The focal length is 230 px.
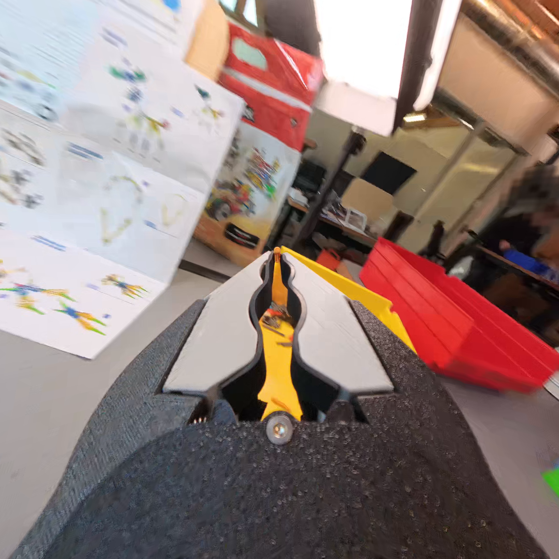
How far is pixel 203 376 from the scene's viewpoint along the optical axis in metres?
0.067

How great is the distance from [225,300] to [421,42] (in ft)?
1.241

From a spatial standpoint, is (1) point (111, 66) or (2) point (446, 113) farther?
(2) point (446, 113)

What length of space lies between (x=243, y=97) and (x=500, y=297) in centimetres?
326.4

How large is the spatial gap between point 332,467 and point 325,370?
0.025 metres

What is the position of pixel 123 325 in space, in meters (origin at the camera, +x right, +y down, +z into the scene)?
(-0.178, 0.053, 0.268)

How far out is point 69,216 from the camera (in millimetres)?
331

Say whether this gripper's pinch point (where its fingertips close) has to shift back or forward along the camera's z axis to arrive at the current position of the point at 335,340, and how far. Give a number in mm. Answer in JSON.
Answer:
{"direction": "back", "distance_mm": 74}

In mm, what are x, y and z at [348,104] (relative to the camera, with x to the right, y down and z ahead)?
(127, -321, 430)

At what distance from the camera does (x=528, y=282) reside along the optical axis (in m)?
2.267

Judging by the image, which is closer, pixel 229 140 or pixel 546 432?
pixel 229 140

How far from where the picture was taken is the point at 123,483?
0.044 metres

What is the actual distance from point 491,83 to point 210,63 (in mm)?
4289

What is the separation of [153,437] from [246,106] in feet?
1.438

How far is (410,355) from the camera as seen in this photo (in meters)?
0.074

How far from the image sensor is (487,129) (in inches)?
129.86

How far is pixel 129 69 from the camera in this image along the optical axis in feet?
0.970

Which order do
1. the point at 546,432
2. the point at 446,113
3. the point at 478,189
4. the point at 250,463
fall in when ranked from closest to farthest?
the point at 250,463
the point at 546,432
the point at 446,113
the point at 478,189

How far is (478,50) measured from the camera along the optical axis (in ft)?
8.999

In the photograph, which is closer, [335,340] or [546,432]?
[335,340]

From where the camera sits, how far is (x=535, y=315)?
2.406 meters

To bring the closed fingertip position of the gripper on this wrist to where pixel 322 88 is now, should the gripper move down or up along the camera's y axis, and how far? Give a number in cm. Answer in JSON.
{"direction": "up", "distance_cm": 36.4}

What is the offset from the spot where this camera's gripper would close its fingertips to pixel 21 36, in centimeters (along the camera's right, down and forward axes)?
(-29.7, -26.5, 11.7)

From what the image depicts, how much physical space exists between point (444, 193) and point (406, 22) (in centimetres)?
457.2

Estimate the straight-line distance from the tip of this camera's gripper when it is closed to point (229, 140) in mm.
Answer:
276

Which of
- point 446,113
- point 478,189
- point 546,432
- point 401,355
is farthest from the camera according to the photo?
point 478,189

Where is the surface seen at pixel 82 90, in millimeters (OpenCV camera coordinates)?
(-243, -233, 289)
